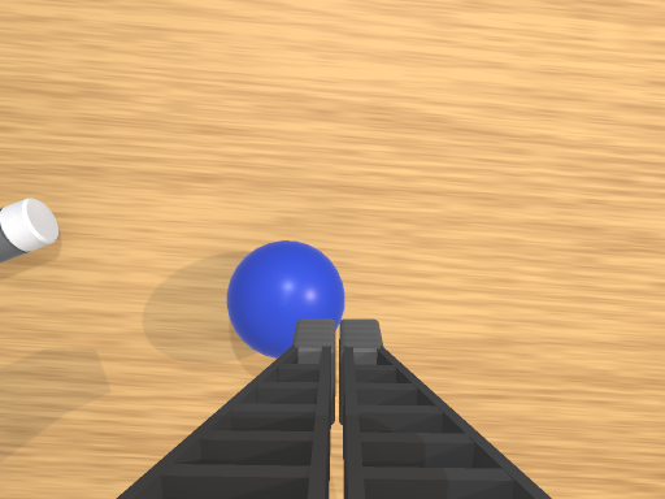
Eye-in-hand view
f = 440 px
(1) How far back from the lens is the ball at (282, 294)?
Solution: 14.1 centimeters.
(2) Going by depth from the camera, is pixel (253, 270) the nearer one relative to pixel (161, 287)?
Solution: Yes.
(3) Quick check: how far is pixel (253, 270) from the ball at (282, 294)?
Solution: 1.3 centimeters.
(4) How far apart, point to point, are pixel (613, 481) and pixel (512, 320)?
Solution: 8.5 centimeters.
